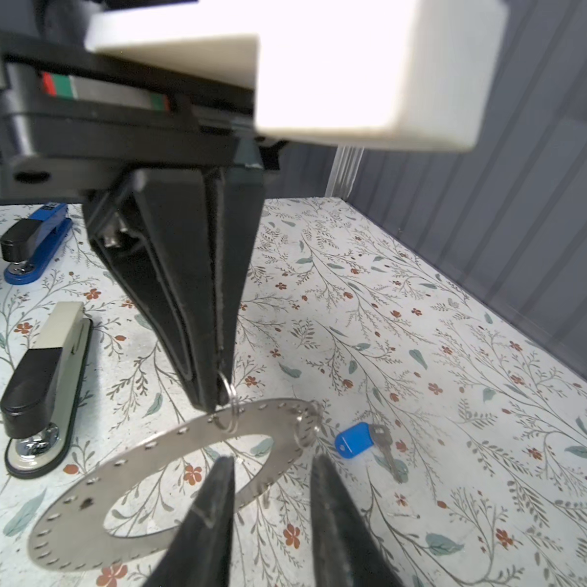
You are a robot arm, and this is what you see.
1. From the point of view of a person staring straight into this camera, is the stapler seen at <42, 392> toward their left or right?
Right.
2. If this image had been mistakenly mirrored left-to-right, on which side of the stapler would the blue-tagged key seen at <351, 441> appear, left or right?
Left.
